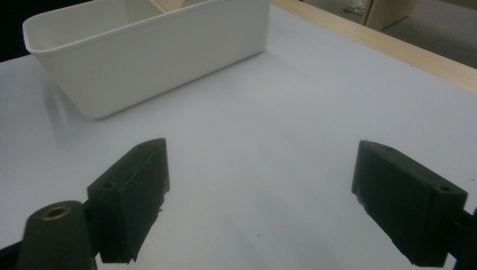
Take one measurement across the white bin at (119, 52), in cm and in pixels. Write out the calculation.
True span ≈ 25.5 cm
Edges: (48, 71), (267, 16)
Apparent span = √((267 − 48)² + (71 − 16)²) = 226 px
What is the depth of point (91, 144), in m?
0.261
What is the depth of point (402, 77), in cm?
30.6
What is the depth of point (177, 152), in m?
0.248
